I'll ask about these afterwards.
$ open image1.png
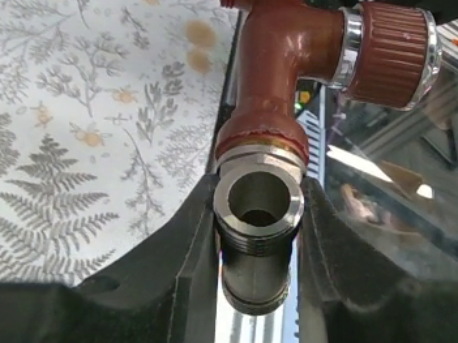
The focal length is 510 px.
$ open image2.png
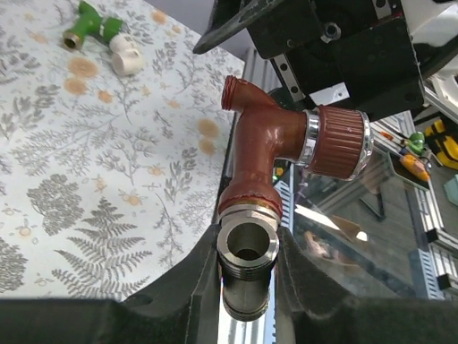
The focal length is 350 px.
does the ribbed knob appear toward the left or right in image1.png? right
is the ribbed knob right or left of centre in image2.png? right
